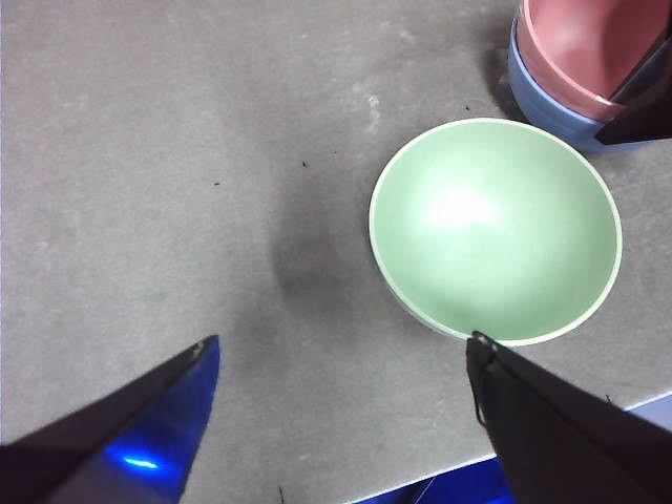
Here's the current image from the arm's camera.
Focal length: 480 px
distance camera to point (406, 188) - 13.1 inches.
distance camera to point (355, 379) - 13.1 inches.
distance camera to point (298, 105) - 16.4 inches.
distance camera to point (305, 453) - 12.5 inches.
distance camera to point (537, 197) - 13.1 inches.
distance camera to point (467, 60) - 16.7 inches.
